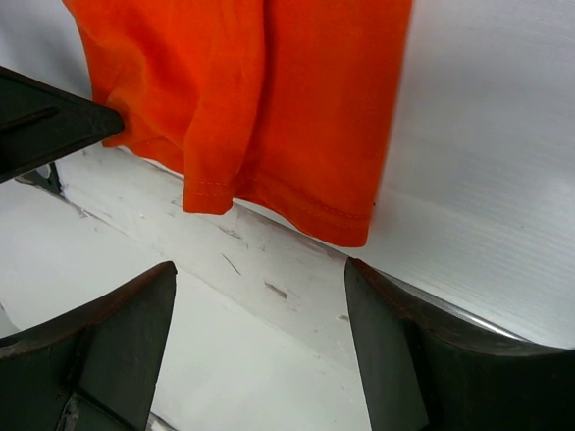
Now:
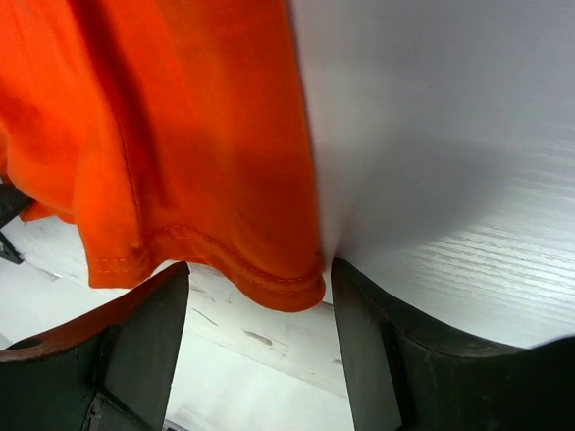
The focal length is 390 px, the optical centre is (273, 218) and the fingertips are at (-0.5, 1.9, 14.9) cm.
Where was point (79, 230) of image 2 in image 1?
[180, 158]
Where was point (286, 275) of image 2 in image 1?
[347, 210]
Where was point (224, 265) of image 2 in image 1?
[285, 203]
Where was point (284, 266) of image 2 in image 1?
[349, 202]
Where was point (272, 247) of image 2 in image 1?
[344, 184]
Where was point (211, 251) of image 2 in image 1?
[276, 192]
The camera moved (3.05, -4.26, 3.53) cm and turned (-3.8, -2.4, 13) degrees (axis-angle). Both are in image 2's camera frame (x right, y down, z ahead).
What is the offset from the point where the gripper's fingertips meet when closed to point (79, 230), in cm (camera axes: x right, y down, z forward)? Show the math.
In image 1: (180, 158)
Lens distortion: small
With the camera's turn undone = (180, 158) rotated by (3.8, 2.4, -13) degrees = (182, 153)
Parallax in x = 182 - 79 = 103 px
Pixels from centre = 182 - 273 = -91 px
Depth = (focal length * move right - pixels from centre * move ahead) / parallax = (390 * 3.05 - (-91) * 3.53) / 103 = (1189.5 - (-321.23)) / 103 = 1510.73 / 103 = 14.7 cm
Right of the camera = (x - centre x) * depth / focal length = (79 - 273) * 14.7 / 390 = -7.3 cm
Down from the camera = (y - centre y) * depth / focal length = (230 - 218) * 14.7 / 390 = 0.5 cm
From the fingertips = (right, down, depth) - fingertips = (-7.3, 0.5, 14.7) - (-0.5, 1.9, 14.9) = (-6.8, -1.4, -0.2) cm
Would closing now pinch that exact spot? no
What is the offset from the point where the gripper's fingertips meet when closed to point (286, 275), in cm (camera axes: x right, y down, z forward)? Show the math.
In image 1: (347, 210)
Lens distortion: small
With the camera's turn undone = (347, 210) rotated by (3.8, 2.4, -13) degrees = (358, 166)
Parallax in y = 166 - 275 = -109 px
Pixels from centre = 166 - 218 = -52 px
Depth = (focal length * move down - pixels from centre * move ahead) / parallax = (390 * (-4.26) - (-52) * 3.53) / (-109) = (-1661.4 - (-183.56)) / (-109) = -1477.84 / (-109) = 13.6 cm
Right of the camera = (x - centre x) * depth / focal length = (286 - 273) * 13.6 / 390 = 0.5 cm
Down from the camera = (y - centre y) * depth / focal length = (275 - 218) * 13.6 / 390 = 2.0 cm
From the fingertips = (right, down, depth) - fingertips = (0.5, 2.0, 13.6) - (-0.5, 1.9, 14.9) = (1.0, 0.1, -1.3) cm
Would closing now pinch that exact spot? yes
